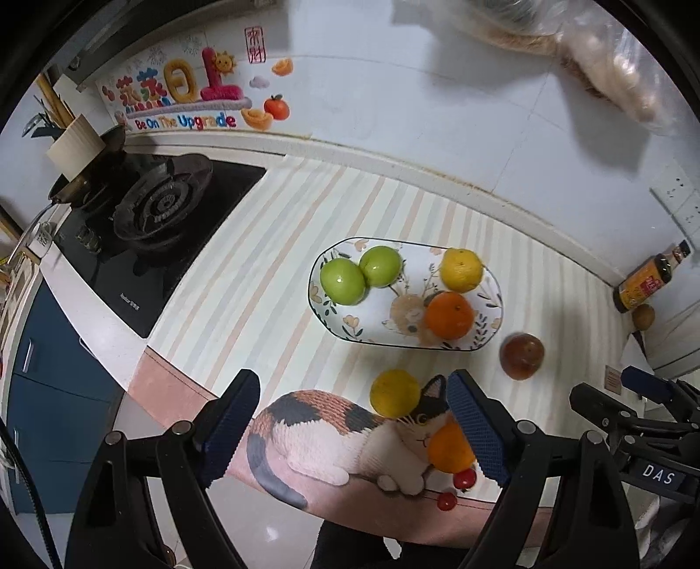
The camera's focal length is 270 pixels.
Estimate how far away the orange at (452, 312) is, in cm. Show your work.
Physical size ≈ 6.0 cm
Edges: (433, 335), (465, 299)
Apparent size = √((465 − 433)² + (335 − 299)²) = 48 px
Distance = focal length × physical size / apparent size = 270 × 6.0 / 48 = 33.8 cm
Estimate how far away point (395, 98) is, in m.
0.33
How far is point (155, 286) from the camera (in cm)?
36.7
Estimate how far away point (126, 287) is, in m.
0.36
